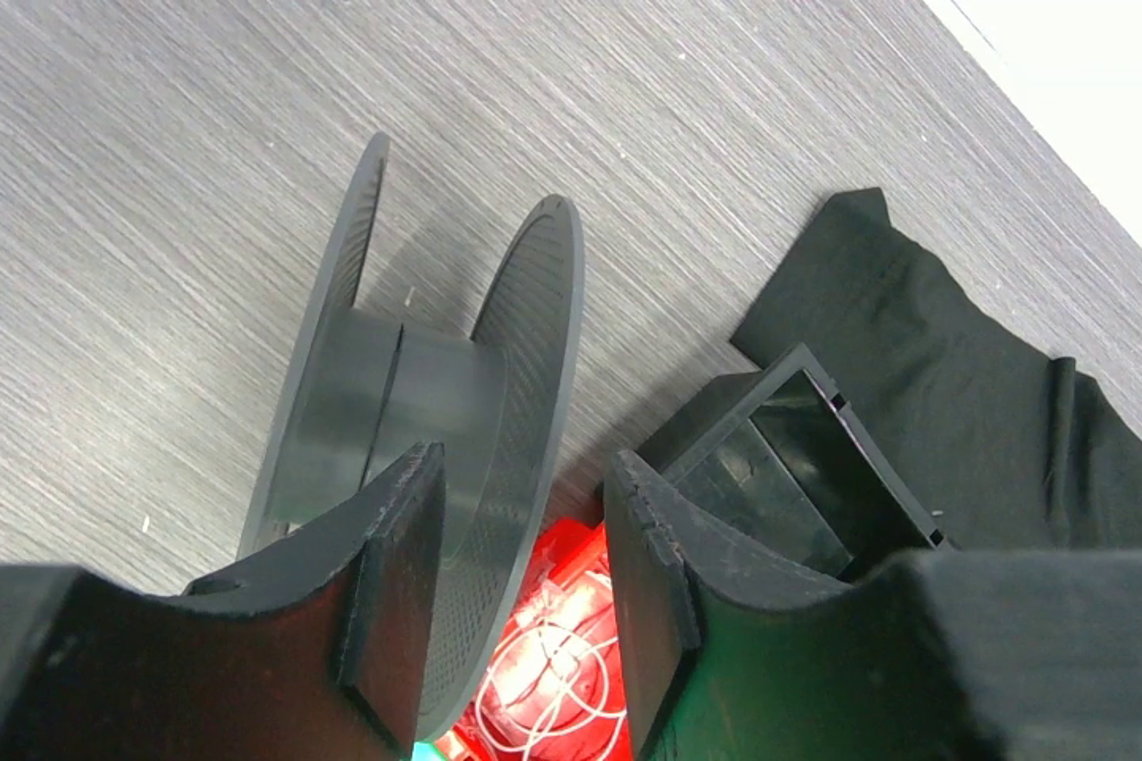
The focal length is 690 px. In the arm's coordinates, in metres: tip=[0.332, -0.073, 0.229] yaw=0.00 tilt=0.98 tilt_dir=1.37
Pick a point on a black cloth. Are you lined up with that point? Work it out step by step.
Black cloth: pixel (1011, 447)
Where the gripper would land, going straight down: (457, 456)
Gap right in the picture ≈ 0.377 m
Gap up in the picture ≈ 0.000 m
Picture right, in the arm's axes = (cos(yaw), sin(yaw)) = (cos(0.00), sin(0.00)) = (1.000, 0.000)
Picture up, in the arm's axes = (-sin(yaw), cos(yaw)) = (0.000, 1.000)
Move = gap right × picture right + gap up × picture up = 0.377 × (1.000, 0.000) + 0.000 × (0.000, 1.000) = (0.377, 0.000) m
New position = tip + move = (0.332, -0.073) + (0.377, 0.000) = (0.709, -0.073) m
Distance to move = √(0.377² + 0.000²) = 0.377 m
Lined up (within 0.02 m)? 0.377 ≥ 0.02, so no
